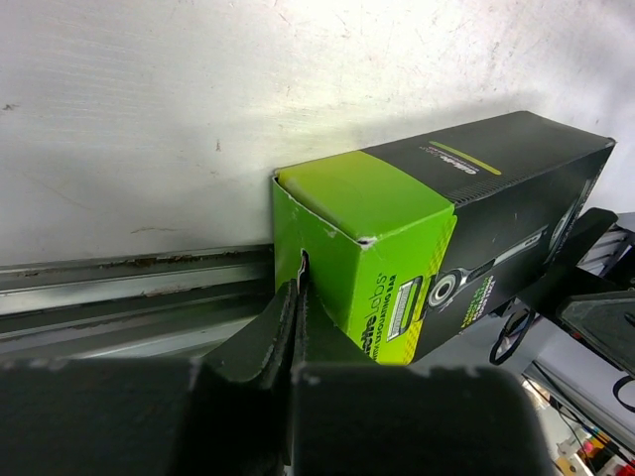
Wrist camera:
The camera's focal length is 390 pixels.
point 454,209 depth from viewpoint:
13.8 cm.
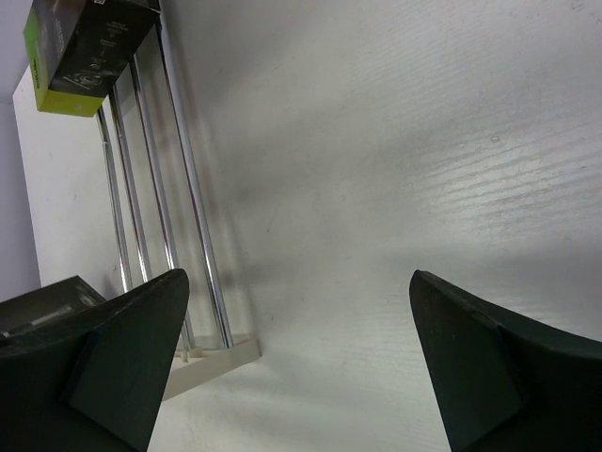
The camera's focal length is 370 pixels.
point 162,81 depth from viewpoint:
36.9 cm.
